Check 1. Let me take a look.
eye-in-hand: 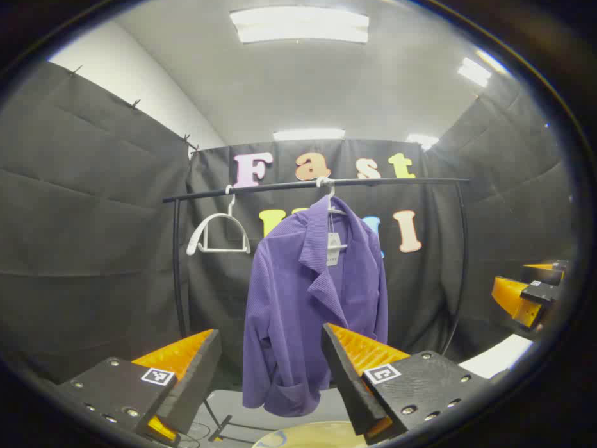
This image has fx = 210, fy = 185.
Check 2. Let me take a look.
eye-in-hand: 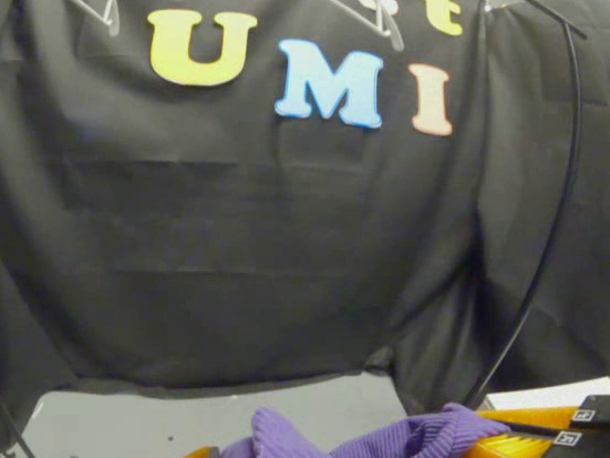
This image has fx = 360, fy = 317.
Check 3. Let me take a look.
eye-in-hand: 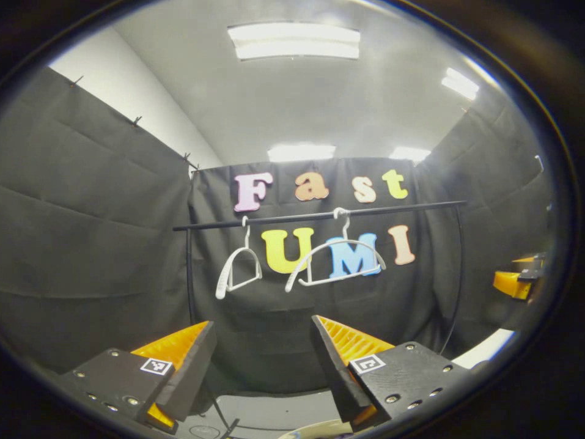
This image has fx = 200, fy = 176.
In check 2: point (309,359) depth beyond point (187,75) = 13.4 inches.
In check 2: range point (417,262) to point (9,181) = 48.4 inches.
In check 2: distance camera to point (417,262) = 43.3 inches.
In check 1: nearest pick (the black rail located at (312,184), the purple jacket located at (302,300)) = The purple jacket.
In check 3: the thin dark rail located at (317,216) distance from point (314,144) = 104.6 inches.
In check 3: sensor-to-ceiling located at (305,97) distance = 72.6 inches.
